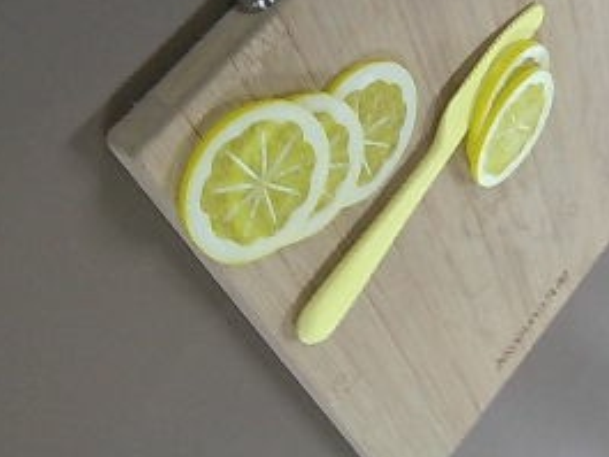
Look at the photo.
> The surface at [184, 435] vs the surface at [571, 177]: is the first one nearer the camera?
yes
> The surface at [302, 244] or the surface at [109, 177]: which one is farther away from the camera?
the surface at [302, 244]
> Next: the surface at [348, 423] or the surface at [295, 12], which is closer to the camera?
the surface at [295, 12]
